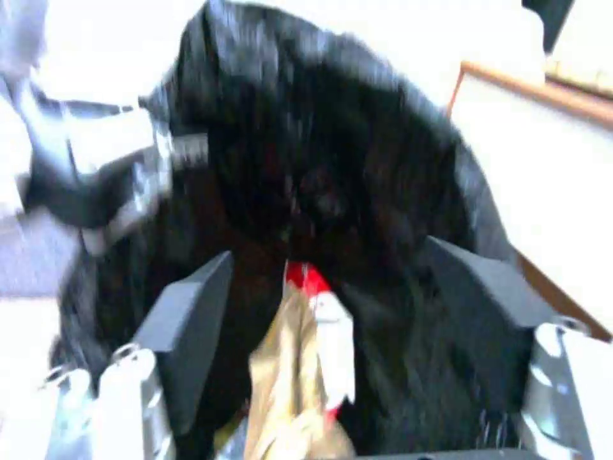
**Question:** I'd like the distance from the camera to pixel (596,47). Give it in cm.
**Answer:** 65.9 cm

**Question:** How far away from the viewer does pixel (115,176) sit? Give it in cm.
**Answer:** 19.3 cm

**Question:** From where this photo was taken, how far away is pixel (205,108)? Give it in cm.
**Answer:** 22.4 cm

**Question:** Give the 3D distance separating pixel (375,85) and pixel (566,188). Give it in cm.
**Answer:** 33.6 cm

**Question:** Which is farther out, pixel (566,188) or pixel (375,85)?
**Answer:** Pixel (566,188)

**Question:** Need the closer of pixel (523,202) and pixel (192,114) to the camera.
**Answer:** Pixel (192,114)

**Question:** Length of the straight line joining pixel (115,176) and pixel (205,108)? Give it in cm.
**Answer:** 6.8 cm

